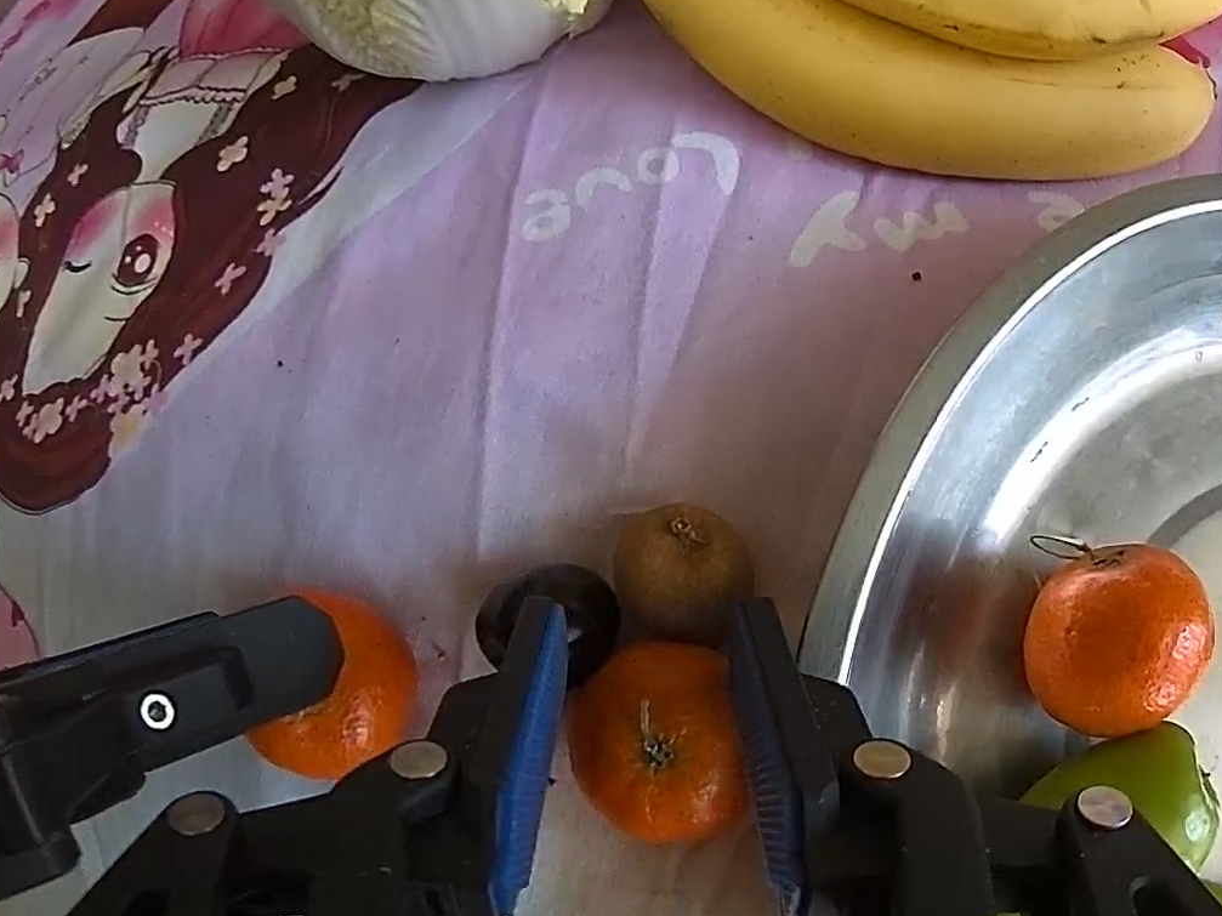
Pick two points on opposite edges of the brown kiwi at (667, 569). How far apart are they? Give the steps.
Physical size ≈ 2.7 cm
Endpoints: (614, 560), (754, 584)
Size in pixels = √((754 - 614)² + (584 - 560)²) = 142 px
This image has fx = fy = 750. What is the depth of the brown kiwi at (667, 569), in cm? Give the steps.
Depth = focal length · physical size / size in pixels = 750 · 2.7 / 142 = 14.3 cm
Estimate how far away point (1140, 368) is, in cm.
13.9
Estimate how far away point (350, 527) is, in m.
0.164
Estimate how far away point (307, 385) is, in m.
0.177
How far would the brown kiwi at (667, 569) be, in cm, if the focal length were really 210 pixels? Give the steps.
Depth = focal length · physical size / size in pixels = 210 · 2.7 / 142 = 4.0 cm
